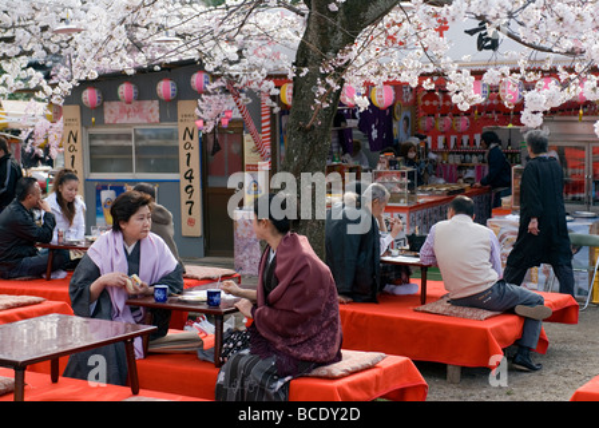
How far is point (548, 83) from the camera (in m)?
9.78
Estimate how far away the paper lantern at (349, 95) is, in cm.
1059.8
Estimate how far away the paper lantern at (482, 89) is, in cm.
1071.9
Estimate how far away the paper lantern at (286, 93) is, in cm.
1153.9
